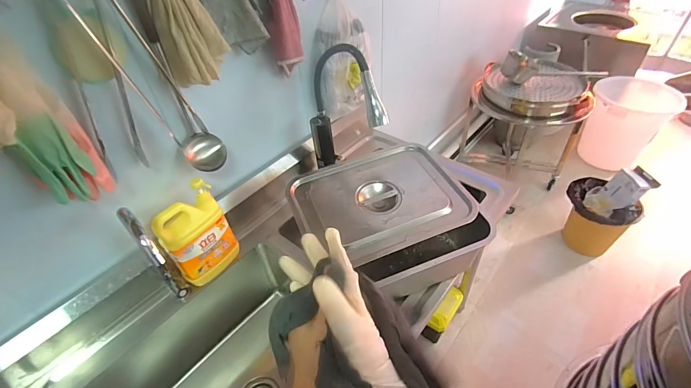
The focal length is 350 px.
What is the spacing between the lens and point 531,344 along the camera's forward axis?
4.743 ft

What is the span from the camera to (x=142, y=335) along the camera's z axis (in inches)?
31.80

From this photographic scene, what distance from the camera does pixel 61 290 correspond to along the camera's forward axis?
71.7 cm

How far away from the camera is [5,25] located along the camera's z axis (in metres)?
0.488

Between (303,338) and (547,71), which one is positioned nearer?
(303,338)

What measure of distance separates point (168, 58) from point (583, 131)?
8.465 ft

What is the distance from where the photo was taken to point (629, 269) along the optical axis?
5.471 feet

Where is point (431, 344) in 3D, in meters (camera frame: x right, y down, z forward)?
(0.350, 0.613, 1.423)

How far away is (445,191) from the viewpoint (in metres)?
0.813

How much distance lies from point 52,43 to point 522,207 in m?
2.041

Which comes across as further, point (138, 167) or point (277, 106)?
point (277, 106)

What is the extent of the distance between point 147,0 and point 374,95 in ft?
1.526

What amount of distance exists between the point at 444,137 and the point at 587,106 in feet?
2.250

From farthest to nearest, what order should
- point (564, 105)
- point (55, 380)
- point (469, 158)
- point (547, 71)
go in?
1. point (469, 158)
2. point (547, 71)
3. point (564, 105)
4. point (55, 380)

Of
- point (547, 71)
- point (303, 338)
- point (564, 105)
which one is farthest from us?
point (547, 71)

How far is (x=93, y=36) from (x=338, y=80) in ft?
2.005

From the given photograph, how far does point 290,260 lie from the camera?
1.186 feet

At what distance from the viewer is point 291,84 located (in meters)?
0.976

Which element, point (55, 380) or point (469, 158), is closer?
point (55, 380)

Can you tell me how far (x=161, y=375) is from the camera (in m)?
0.861

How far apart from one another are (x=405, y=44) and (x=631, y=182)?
1.235 meters

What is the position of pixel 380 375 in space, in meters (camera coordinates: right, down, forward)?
(0.030, 0.155, 0.299)

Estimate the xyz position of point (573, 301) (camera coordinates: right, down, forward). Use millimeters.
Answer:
(1046, 494, 1599)
